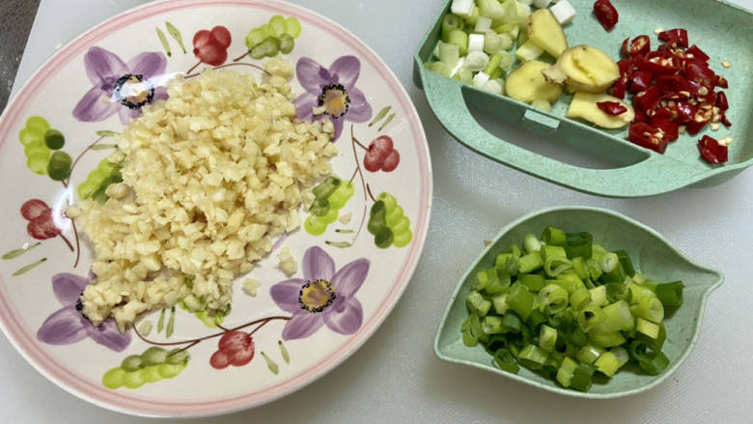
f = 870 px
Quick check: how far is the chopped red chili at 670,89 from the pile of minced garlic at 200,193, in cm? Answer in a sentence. The actual distance between the chopped red chili at 670,89 and the pile of minced garlic at 200,193 is close to 26.3 centimetres.
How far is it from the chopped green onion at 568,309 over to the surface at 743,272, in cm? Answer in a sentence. The chopped green onion at 568,309 and the surface at 743,272 sit about 12.9 centimetres from each other.
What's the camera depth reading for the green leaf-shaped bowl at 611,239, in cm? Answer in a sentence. Relative to the camera, the green leaf-shaped bowl at 611,239 sits at a depth of 43.9 centimetres.
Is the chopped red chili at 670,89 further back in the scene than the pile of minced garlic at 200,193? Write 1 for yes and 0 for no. 1
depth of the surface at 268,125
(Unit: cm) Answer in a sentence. The surface at 268,125 has a depth from the camera of 44.0 centimetres.
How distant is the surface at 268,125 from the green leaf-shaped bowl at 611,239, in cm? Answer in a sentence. The straight-line distance between the green leaf-shaped bowl at 611,239 and the surface at 268,125 is 18.3 centimetres.
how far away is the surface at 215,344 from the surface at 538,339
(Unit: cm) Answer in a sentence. The actual distance between the surface at 538,339 and the surface at 215,344 is close to 15.5 centimetres.
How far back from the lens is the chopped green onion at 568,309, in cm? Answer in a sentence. From the viewpoint of this photo, the chopped green onion at 568,309 is 40.7 centimetres away.
